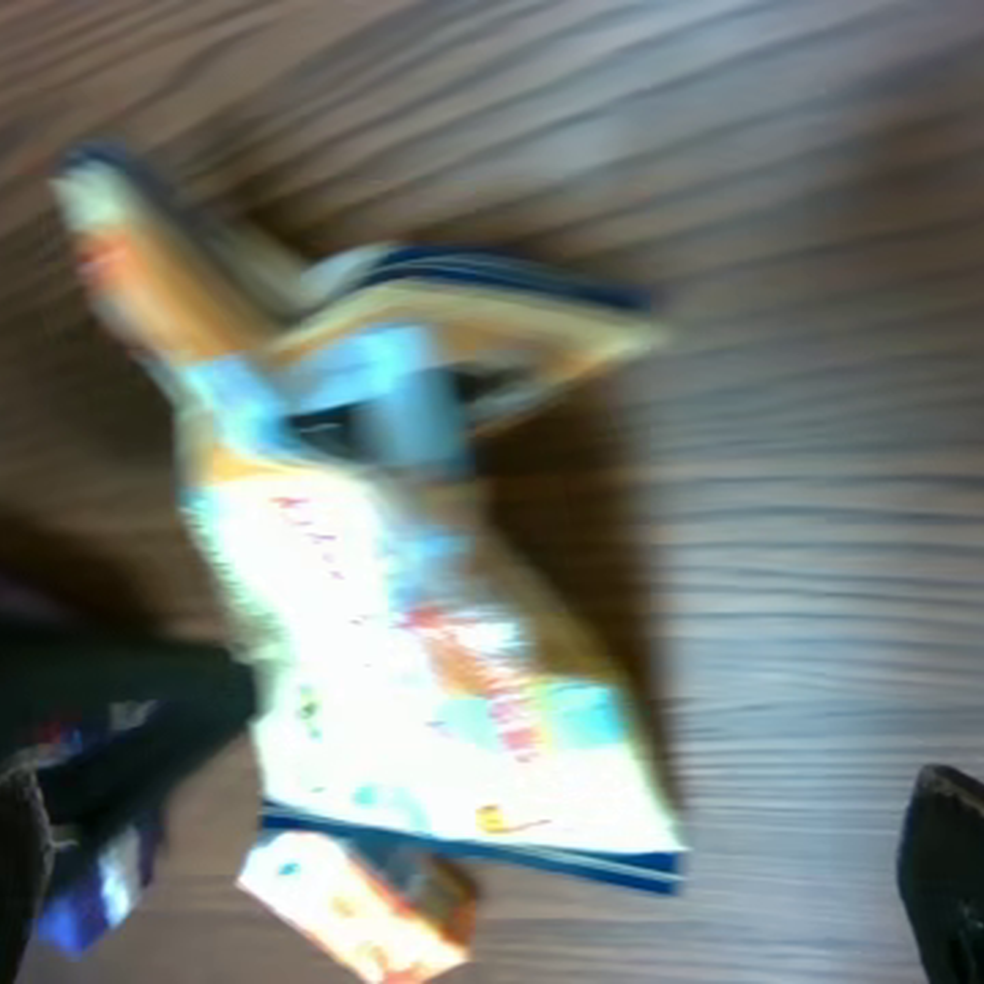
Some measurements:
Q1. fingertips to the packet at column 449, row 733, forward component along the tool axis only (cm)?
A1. The packet at column 449, row 733 is 11.7 cm ahead.

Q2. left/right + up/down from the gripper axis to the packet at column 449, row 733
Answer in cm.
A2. Shift 0.6 cm to the left and 8.7 cm down.

